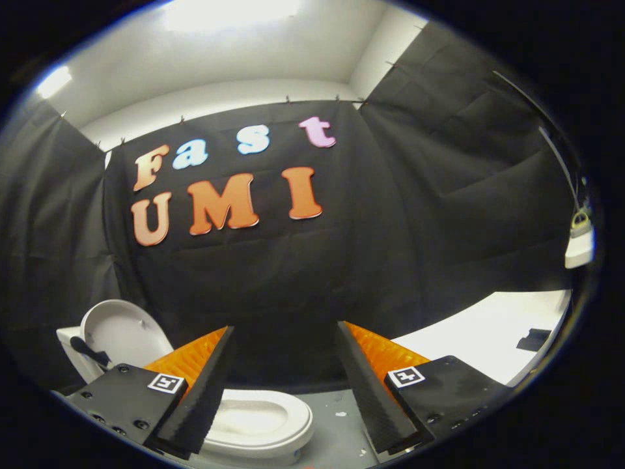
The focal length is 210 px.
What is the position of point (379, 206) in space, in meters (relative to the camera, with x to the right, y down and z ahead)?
(0.399, -0.187, 1.204)

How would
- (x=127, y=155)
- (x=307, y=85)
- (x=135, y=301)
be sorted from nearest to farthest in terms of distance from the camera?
(x=135, y=301)
(x=127, y=155)
(x=307, y=85)

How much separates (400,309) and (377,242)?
0.463 m

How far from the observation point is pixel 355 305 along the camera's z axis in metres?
1.089

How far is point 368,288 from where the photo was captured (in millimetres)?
1112

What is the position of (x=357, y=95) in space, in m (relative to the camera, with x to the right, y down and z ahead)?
(0.468, -1.463, 1.530)

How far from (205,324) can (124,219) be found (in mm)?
1030

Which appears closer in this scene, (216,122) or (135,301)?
(135,301)

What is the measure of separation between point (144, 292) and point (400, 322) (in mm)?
1611

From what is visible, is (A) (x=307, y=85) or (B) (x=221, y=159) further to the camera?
(A) (x=307, y=85)

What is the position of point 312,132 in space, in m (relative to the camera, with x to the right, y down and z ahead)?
(0.025, -0.796, 1.303)

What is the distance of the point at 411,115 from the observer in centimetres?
108.3

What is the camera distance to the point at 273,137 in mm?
1266

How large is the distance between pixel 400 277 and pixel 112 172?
7.535ft

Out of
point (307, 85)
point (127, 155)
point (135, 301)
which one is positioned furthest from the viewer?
point (307, 85)

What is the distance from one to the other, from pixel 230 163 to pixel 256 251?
0.655m

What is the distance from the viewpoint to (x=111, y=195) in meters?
1.046

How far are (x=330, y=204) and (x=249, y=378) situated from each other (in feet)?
4.252

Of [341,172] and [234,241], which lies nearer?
[234,241]

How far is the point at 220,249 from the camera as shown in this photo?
106.8 cm

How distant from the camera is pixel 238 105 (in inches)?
56.09

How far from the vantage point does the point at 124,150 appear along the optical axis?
1.186 metres

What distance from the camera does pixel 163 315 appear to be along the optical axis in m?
0.981
